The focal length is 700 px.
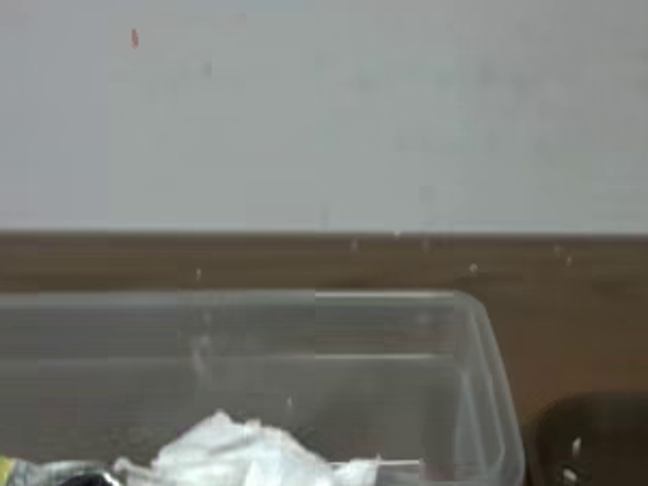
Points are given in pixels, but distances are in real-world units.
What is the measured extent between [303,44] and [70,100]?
0.193 m

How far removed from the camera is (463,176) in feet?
1.962

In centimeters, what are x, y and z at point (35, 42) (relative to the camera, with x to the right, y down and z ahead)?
(-21.8, -15.5, 59.5)

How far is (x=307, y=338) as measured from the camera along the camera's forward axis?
1.098 ft

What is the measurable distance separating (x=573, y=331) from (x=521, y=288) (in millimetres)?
68

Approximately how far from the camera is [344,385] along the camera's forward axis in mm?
342

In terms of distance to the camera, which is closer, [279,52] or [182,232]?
[279,52]

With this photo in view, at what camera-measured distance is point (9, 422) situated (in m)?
0.362

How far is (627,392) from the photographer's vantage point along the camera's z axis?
40.1 cm

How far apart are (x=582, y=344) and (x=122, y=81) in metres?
0.412

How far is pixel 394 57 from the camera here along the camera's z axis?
56.6 centimetres

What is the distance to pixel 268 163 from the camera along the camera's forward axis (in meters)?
0.613

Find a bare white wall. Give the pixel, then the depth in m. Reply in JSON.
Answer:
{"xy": [454, 50], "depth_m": 0.558}

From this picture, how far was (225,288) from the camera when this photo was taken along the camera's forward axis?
0.547 meters

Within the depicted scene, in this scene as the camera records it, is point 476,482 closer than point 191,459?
Yes

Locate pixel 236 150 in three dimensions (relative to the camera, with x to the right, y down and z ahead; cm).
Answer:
(-6.9, -7.7, 61.2)

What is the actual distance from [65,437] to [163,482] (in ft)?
0.217

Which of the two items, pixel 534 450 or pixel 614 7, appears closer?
pixel 534 450
